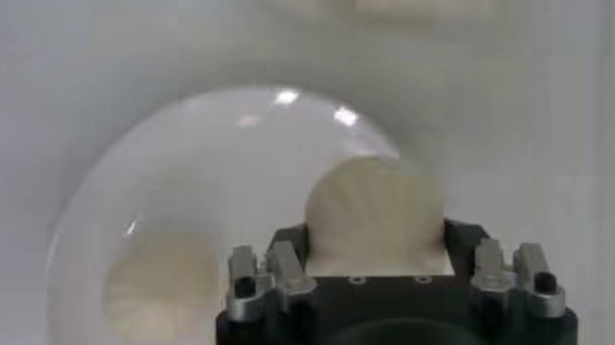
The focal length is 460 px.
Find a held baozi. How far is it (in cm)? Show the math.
Location: (373, 217)
Edge pixels: (306, 217), (442, 214)
Apparent size = sqrt((442 - 306)^2 + (217 - 214)^2) = 136 px
Real size: about 6.8 cm
Distance from the camera = focal length * real size / apparent size = 460 * 6.8 / 136 = 23.0 cm
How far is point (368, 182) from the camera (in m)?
0.228
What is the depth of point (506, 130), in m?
0.473
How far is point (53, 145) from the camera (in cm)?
35.4
